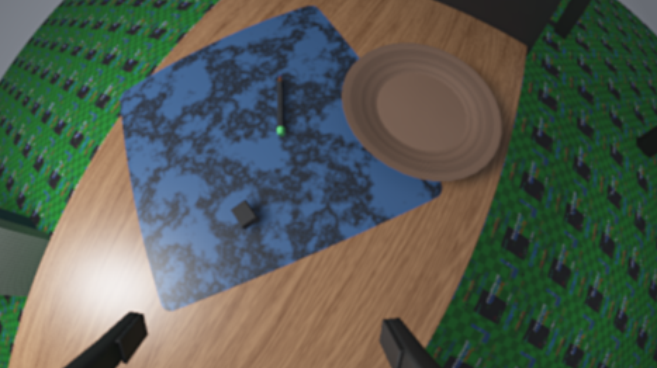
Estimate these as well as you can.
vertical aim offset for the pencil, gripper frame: up by 5.2in
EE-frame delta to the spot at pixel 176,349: left by 5.7in; down by 7.6in; forward by 9.4in
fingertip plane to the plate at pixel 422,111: 12.9in
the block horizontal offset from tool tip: left by 1.8in
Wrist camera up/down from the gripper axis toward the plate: up
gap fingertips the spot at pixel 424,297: 12.0in
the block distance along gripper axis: 11.3in
